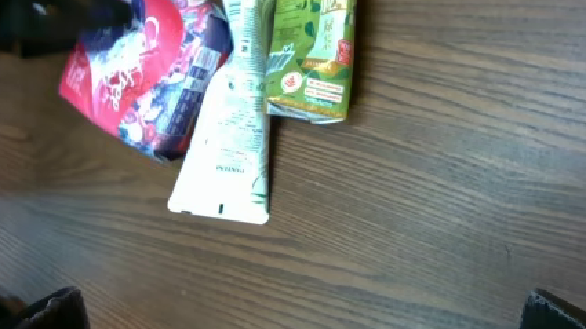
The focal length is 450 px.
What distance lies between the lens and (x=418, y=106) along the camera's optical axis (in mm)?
302

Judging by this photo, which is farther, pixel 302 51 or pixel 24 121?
pixel 24 121

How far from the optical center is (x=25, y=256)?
514 millimetres

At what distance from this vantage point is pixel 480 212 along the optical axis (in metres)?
0.282

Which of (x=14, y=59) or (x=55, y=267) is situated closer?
(x=55, y=267)

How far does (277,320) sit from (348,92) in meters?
0.184

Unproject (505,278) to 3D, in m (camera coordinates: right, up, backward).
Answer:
(0.131, -0.070, -0.274)

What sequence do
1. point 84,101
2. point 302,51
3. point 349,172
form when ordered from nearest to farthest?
point 302,51
point 349,172
point 84,101

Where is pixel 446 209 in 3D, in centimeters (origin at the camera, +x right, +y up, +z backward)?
(10.0, -3.0, -29.2)

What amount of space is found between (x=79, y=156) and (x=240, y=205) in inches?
8.90

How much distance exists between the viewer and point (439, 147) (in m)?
0.295

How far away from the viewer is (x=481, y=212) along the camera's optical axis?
0.281 meters

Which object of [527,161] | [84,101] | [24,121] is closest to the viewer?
[527,161]

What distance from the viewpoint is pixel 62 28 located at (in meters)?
0.330

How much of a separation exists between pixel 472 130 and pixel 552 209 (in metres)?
0.067

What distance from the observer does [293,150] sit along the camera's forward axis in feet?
1.142

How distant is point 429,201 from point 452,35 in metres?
0.112

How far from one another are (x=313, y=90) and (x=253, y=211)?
11.4 centimetres

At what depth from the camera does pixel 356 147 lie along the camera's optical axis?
323mm

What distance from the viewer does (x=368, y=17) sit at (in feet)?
1.053

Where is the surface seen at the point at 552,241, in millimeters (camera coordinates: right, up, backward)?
(154, -46, -262)

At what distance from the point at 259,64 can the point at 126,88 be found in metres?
0.115

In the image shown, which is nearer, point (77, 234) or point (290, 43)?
point (290, 43)
